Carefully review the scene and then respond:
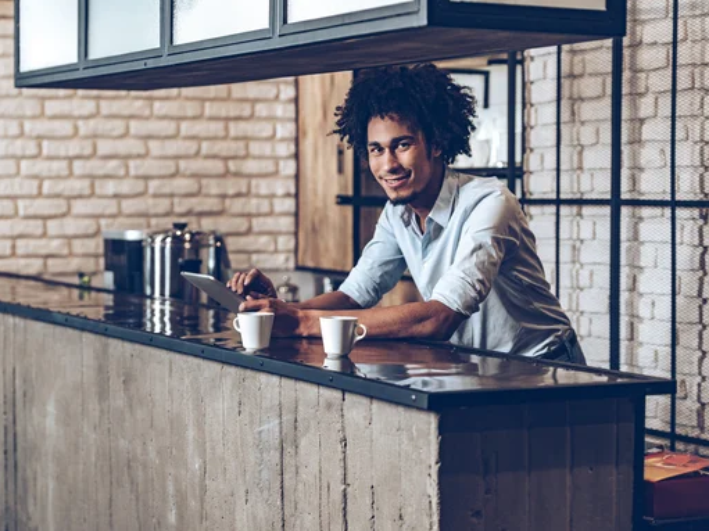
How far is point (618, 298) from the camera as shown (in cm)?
377

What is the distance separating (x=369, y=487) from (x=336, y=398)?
191mm

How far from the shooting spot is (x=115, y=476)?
11.7ft

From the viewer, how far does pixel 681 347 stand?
408 centimetres

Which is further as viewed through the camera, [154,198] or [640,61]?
[154,198]

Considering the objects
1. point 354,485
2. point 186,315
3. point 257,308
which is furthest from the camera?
point 186,315

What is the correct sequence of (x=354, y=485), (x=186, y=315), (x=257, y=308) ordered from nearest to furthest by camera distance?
(x=354, y=485)
(x=257, y=308)
(x=186, y=315)

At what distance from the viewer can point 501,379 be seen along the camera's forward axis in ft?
8.12

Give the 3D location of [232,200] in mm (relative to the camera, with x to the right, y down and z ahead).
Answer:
(-561, -300, 6143)

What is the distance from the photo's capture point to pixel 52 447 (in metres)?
3.98

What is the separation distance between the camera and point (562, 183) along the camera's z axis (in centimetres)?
448

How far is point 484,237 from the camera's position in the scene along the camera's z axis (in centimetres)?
309

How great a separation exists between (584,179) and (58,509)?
1966 millimetres

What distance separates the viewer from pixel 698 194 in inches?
156

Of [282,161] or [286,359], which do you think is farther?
[282,161]

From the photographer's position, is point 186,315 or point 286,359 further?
point 186,315

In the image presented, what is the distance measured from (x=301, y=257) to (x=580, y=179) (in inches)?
83.2

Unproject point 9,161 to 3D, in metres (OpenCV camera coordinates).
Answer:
(-1.45, -0.44, 5.63)

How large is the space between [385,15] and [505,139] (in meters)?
2.74

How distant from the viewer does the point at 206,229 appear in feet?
19.9

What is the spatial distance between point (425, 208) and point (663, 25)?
1230mm

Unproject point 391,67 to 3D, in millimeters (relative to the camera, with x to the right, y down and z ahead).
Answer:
(101, -534, 3589)

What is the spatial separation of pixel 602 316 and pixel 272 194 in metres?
2.27
